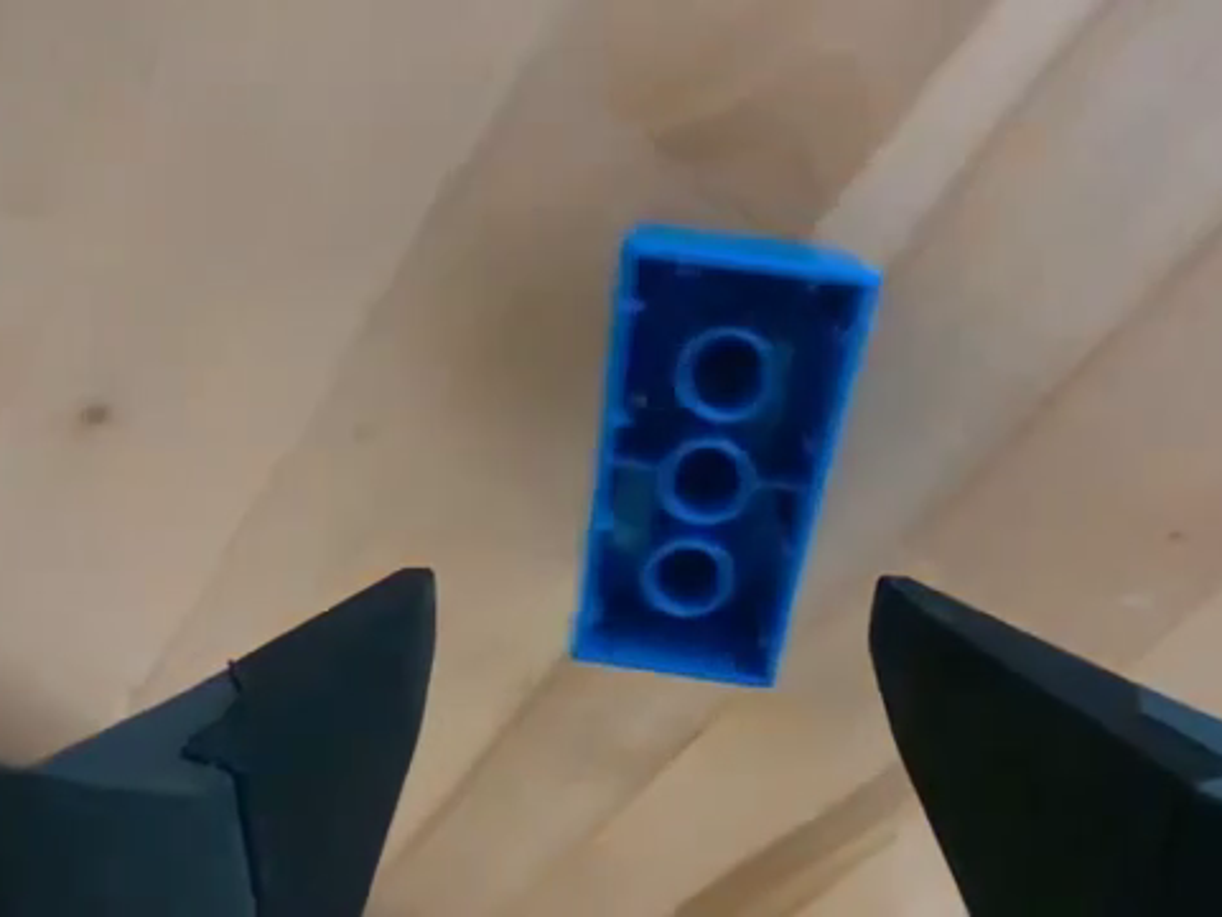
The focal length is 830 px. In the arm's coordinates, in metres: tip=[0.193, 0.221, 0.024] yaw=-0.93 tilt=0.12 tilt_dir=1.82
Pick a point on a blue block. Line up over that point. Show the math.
Blue block: pixel (721, 459)
Going straight down, the gripper lands at: (659, 564)
Gap right in the image ≈ 0.009 m
Gap up in the image ≈ 0.016 m
Image right, in the arm's axes = (cos(yaw), sin(yaw)) = (cos(-0.93), sin(-0.93)) = (0.598, -0.802)
Image up, in the arm's axes = (-sin(yaw), cos(yaw)) = (0.802, 0.598)
Move = gap right * image right + gap up * image up = 0.009 * (0.598, -0.802) + 0.016 * (0.802, 0.598) = (0.018, 0.002) m
New position = tip + move = (0.193, 0.221) + (0.018, 0.002) = (0.211, 0.223) m
Length of the move = sqrt(0.018^2 + 0.002^2) = 0.018 m
Lined up already (within 0.02 m)? 0.018 < 0.02, so yes
